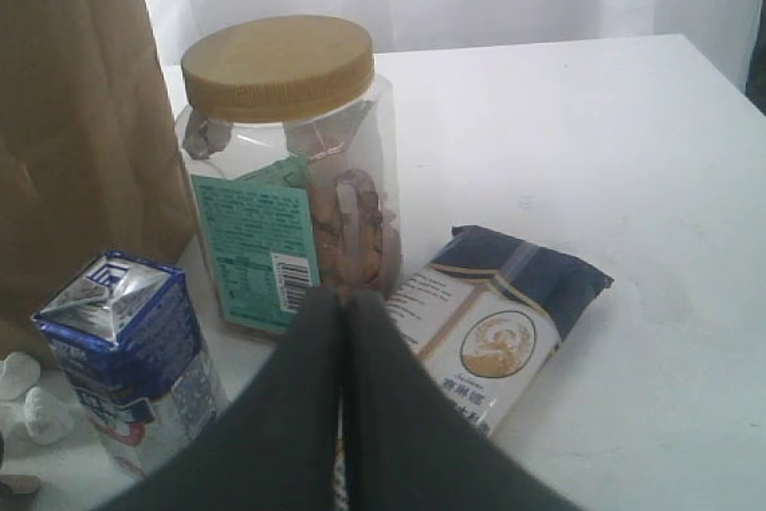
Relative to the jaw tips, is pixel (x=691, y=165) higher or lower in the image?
Higher.
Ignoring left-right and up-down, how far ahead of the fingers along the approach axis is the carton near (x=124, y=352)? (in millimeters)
113
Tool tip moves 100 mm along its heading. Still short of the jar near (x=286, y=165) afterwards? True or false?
True.
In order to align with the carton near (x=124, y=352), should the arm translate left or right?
left
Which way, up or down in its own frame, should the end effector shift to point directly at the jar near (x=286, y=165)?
down
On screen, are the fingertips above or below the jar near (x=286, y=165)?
Below.
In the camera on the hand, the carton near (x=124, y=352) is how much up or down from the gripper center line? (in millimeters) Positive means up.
-85
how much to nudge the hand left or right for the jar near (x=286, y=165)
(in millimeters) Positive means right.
-25
